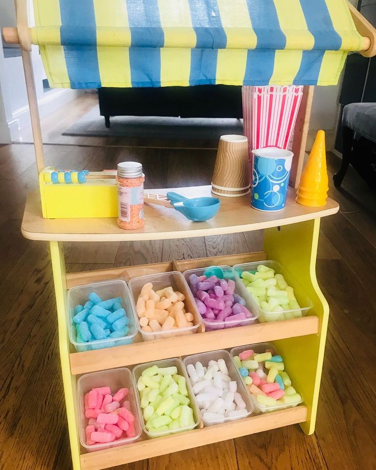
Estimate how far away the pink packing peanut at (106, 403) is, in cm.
102.8
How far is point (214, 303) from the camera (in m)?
1.027
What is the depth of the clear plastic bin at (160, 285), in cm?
108.3
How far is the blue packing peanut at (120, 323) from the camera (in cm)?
95.9
